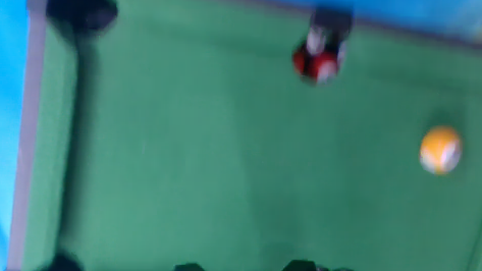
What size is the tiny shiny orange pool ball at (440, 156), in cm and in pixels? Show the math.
True size ≈ 3.1 cm
Endpoints: (440, 126), (440, 173)
Size in pixels = 173 - 126 = 47 px
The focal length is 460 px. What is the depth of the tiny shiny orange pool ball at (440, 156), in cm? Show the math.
Depth = focal length · true size / size in pixels = 460 · 3.1 / 47 = 30.3 cm
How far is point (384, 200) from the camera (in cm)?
32.8
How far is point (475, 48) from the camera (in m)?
0.29
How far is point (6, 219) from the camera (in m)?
0.36
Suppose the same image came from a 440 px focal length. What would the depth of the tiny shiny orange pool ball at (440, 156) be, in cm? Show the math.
Depth = focal length · true size / size in pixels = 440 · 3.1 / 47 = 29.0 cm
